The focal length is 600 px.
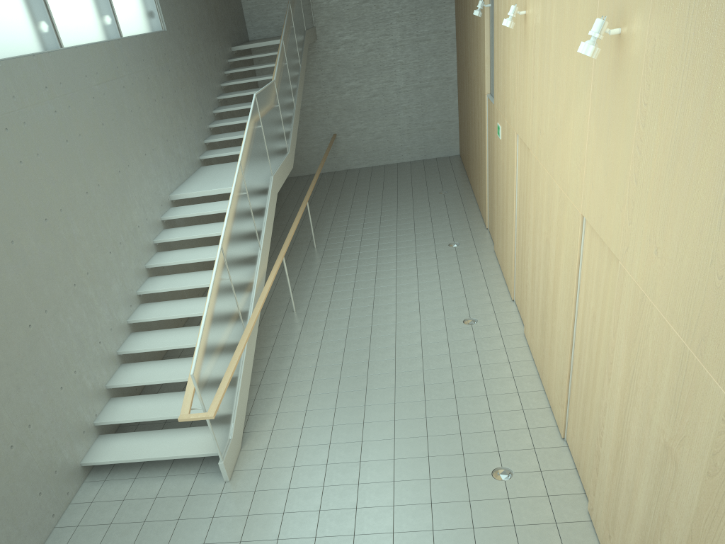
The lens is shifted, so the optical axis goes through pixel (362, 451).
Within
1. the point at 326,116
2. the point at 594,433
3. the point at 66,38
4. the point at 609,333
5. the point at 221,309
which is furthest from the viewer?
the point at 326,116

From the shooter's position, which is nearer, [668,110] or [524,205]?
[668,110]

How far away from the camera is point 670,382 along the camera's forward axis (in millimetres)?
2958

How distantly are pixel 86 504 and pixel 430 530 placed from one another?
10.9ft

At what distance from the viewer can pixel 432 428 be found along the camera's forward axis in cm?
598

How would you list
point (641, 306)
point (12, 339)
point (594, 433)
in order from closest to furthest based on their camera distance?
point (641, 306)
point (594, 433)
point (12, 339)

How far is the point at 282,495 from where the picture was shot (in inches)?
215

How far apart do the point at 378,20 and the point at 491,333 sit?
406 inches

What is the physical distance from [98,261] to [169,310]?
3.08 feet

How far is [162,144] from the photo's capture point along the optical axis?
338 inches

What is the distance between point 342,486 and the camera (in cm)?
545

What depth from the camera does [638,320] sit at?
131 inches

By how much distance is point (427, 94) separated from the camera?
47.0 ft

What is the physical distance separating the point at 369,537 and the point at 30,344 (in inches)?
138

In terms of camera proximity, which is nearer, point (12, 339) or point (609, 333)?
point (609, 333)

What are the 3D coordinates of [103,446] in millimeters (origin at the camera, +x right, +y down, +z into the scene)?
(-2677, -57, 6205)

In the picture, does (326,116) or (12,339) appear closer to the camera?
(12,339)

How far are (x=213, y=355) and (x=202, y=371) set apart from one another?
0.35 meters

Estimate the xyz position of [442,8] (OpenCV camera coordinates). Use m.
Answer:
(1.78, -9.80, 13.31)

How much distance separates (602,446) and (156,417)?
431 cm

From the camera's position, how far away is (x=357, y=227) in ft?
37.7

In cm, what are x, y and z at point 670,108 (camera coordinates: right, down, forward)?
(140, -156, 273)

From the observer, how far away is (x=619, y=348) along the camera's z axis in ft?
12.2
